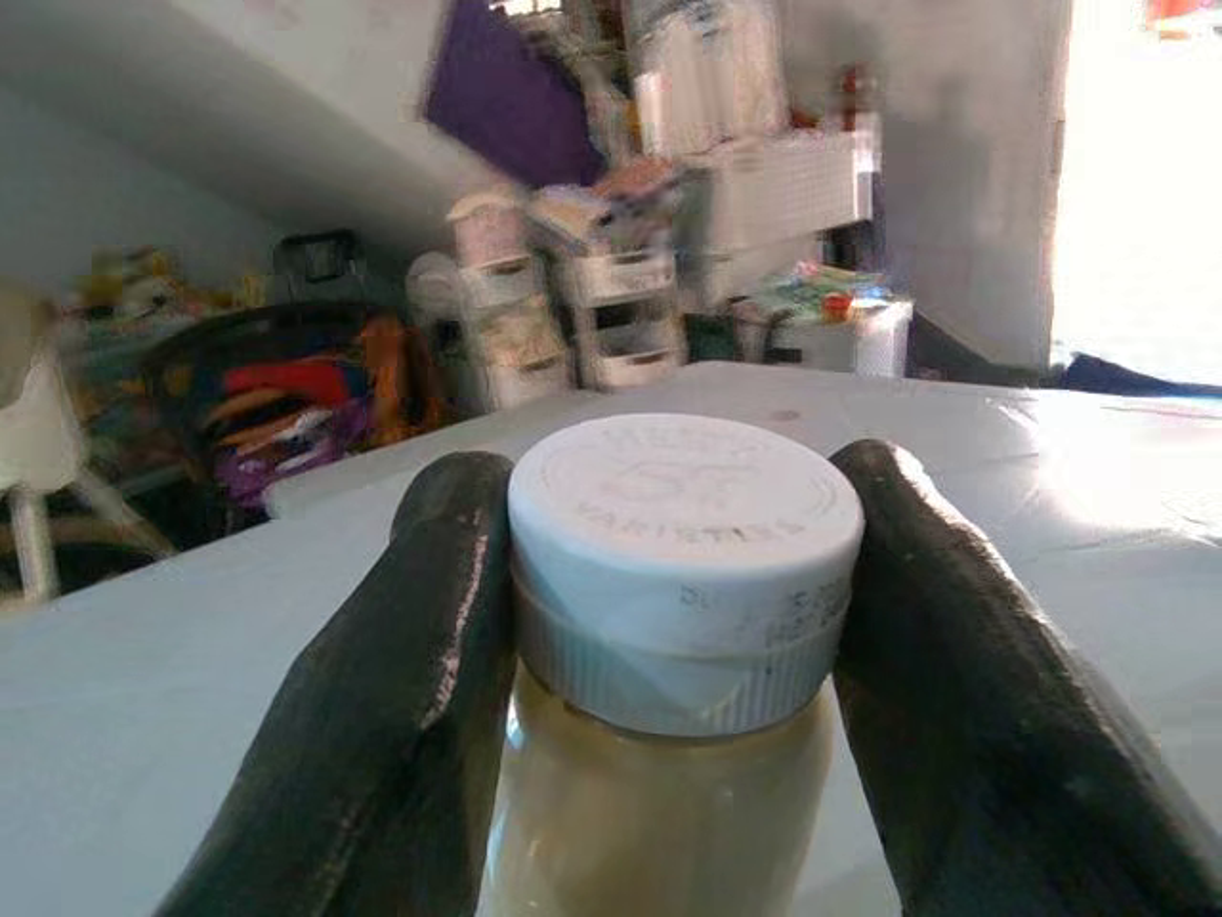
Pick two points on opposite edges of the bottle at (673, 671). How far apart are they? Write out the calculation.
True size: about 2.9 cm
Endpoints: (524, 661), (821, 682)
Size in pixels = sqrt((821 - 524)^2 + (682 - 661)^2) = 298 px
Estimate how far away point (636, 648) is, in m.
0.068
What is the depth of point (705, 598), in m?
0.065
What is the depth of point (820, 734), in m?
0.081
